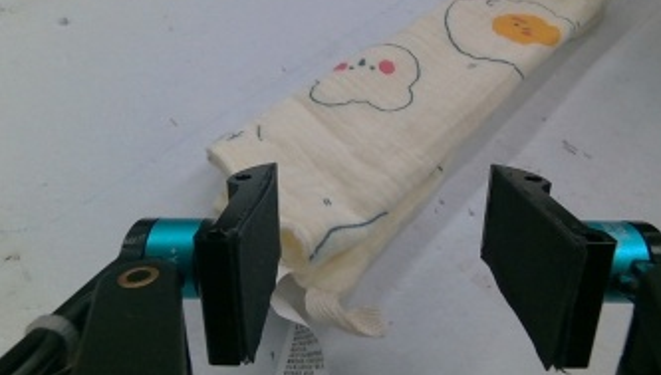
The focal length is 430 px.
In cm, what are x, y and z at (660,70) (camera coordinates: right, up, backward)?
(21.1, 7.5, -26.6)

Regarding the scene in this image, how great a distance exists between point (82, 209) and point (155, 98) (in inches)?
2.62

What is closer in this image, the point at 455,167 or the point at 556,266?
the point at 556,266

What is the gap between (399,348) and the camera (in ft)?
0.526

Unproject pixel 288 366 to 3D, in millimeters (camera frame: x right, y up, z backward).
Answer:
(-15, -63, -154)

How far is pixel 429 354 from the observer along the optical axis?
0.160m

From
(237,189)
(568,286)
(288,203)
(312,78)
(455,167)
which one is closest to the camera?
(568,286)

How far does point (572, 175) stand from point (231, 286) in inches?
7.72

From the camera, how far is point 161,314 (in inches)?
2.41

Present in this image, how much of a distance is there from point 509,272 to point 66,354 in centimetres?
8.2

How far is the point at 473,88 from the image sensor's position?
0.199m

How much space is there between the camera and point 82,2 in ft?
0.829

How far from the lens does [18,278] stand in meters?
0.163

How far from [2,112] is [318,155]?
15.4 cm

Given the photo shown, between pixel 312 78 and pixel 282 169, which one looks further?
pixel 312 78

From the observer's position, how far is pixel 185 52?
0.236 m

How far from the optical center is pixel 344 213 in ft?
0.525

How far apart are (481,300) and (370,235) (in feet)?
0.176

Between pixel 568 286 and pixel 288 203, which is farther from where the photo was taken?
pixel 288 203

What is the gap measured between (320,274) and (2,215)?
0.132 meters

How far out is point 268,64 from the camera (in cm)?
23.7

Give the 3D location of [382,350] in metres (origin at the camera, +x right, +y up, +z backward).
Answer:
(0.019, -0.060, -0.159)

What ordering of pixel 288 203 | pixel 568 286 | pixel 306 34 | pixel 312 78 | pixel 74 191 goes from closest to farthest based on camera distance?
pixel 568 286
pixel 288 203
pixel 74 191
pixel 312 78
pixel 306 34
